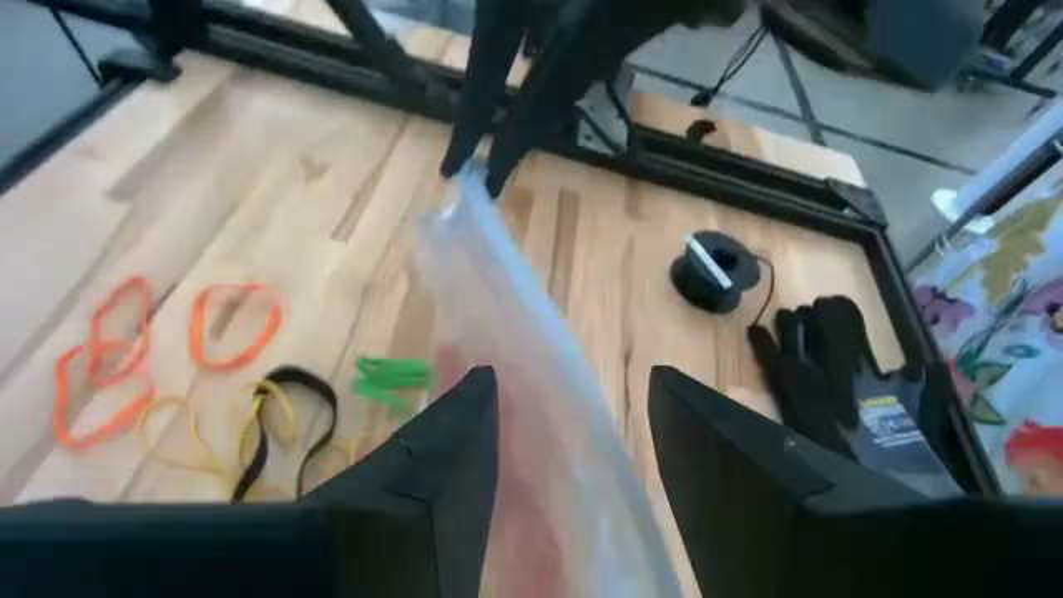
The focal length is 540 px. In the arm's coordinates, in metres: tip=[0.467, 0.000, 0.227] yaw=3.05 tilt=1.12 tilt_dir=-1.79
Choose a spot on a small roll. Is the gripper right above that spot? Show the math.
Small roll: at (724, 263)
Going straight down, the gripper lands: below the image
Gap right in the image ≈ 0.212 m
Gap up in the image ≈ 0.281 m
Image right, in the arm's axes = (cos(yaw), sin(yaw)) = (cos(3.05), sin(3.05)) = (-0.996, 0.091)
Image up, in the arm's axes = (-sin(yaw), cos(yaw)) = (-0.091, -0.996)
Move = gap right × image right + gap up × image up = 0.212 × (-0.996, 0.091) + 0.281 × (-0.091, -0.996) = (-0.237, -0.261) m
New position = tip + move = (0.467, 0.000) + (-0.237, -0.261) = (0.230, -0.261) m
Length of the move = √((-0.237)² + (-0.261)²) = 0.353 m
Lined up (within 0.02 m)? 0.353 ≥ 0.02, so no
